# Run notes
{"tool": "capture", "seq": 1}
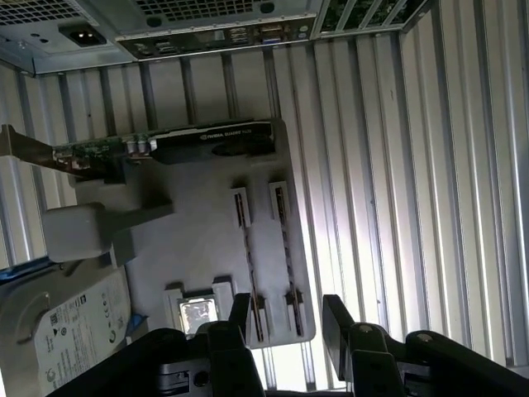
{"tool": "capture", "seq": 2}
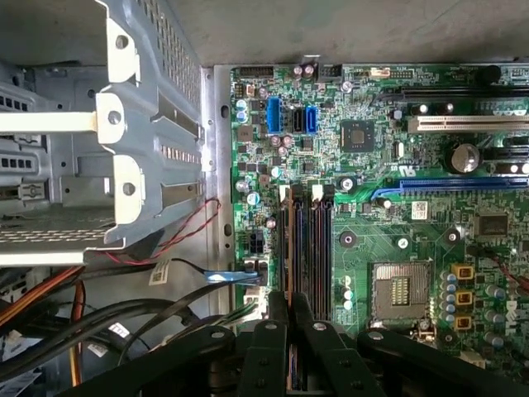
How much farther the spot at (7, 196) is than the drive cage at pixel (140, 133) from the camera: 3.7 in.
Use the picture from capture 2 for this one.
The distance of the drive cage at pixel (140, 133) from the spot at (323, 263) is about 6.3 in.
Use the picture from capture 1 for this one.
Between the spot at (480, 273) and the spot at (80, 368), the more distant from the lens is the spot at (480, 273).
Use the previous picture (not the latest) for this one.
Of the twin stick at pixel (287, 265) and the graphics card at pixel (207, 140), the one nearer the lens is the graphics card.
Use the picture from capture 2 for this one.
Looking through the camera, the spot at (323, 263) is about 8.9 in away.
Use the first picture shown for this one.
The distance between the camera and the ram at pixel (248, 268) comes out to 12.1 in.
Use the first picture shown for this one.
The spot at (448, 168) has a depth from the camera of 12.1 in.
